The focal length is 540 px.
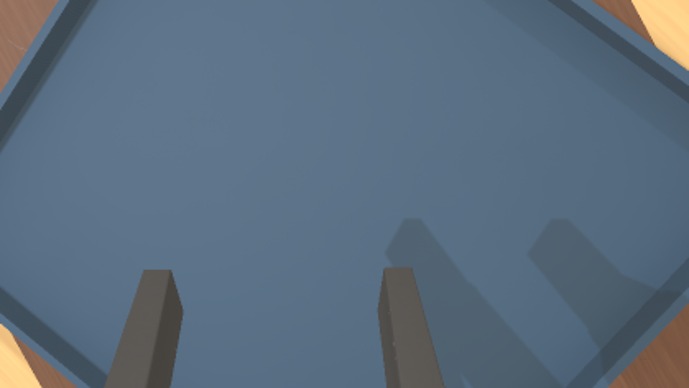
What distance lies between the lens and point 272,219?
238mm

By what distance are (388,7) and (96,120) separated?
138mm

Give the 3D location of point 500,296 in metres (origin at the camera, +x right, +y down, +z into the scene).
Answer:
(0.065, 0.043, 0.236)

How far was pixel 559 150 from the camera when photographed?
228mm

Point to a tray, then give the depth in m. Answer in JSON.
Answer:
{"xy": [337, 158], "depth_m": 0.233}

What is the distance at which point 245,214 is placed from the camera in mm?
238

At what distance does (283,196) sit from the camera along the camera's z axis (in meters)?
0.24

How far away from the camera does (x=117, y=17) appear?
0.760ft

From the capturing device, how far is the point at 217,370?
0.25 metres

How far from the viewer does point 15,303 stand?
248 mm

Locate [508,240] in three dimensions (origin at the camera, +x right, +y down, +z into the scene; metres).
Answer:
(0.067, 0.019, 0.233)

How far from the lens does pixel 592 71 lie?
22.4 centimetres
